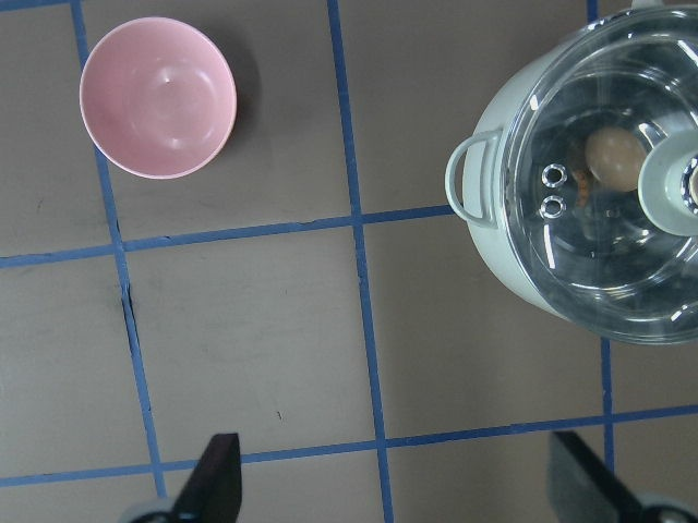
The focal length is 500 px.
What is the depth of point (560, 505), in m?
0.137
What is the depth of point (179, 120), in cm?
48.0
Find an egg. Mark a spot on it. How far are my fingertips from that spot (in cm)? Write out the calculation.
Where the fingertips would meet: at (391, 444), depth ≈ 16.0 cm
Egg: at (614, 153), depth ≈ 41.3 cm
Forward = object depth - fingertip depth = 41.3 - 16.0 = 25.3 cm
Right of the fingertips ≈ 20.2 cm
Down from the fingertips ≈ -14.7 cm
Total distance = √(forward² + right² + down²) = √(25.3² + 20.2² + (-14.7)²) = 35.6 cm
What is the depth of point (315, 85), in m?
0.483
